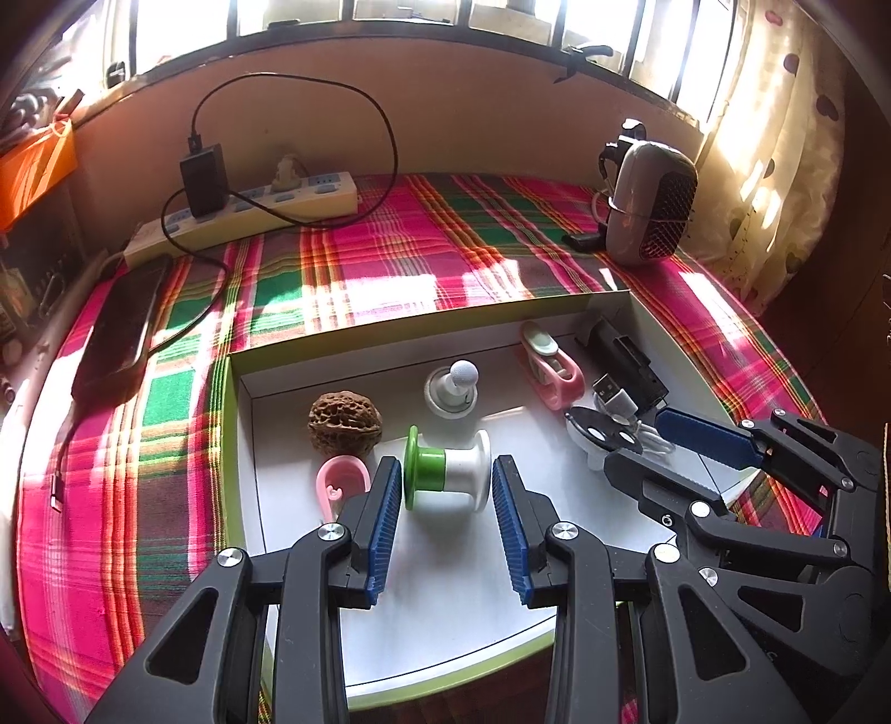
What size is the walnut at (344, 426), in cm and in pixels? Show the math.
Actual span: about 2.6 cm
Endpoints: (343, 454), (346, 391)
Span in pixels = sqrt((346 - 343)^2 + (454 - 391)^2) = 63 px
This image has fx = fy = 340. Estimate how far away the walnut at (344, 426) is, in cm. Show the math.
Depth = focal length * actual span / span in pixels = 340 * 2.6 / 63 = 14.0 cm
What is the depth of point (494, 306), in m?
0.17
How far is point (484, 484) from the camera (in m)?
0.12
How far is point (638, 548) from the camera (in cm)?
13.3
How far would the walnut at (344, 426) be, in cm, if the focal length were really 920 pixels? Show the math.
Depth = focal length * actual span / span in pixels = 920 * 2.6 / 63 = 38.0 cm
